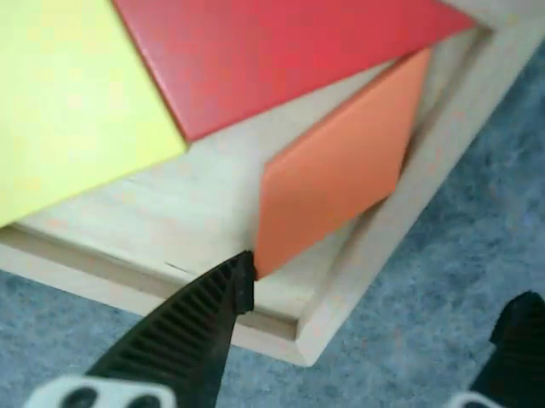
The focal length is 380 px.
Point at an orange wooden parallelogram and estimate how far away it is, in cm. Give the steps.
Position in the image: (336, 170)
Edges: (313, 125), (374, 204)
Size in the image = √((374 - 313)² + (204 - 125)²) = 100 px
True size ≈ 2.8 cm
Depth = focal length × true size / size in the image = 380 × 2.8 / 100 = 10.6 cm
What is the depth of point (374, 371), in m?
0.146
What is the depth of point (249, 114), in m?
0.098
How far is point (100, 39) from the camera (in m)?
0.089
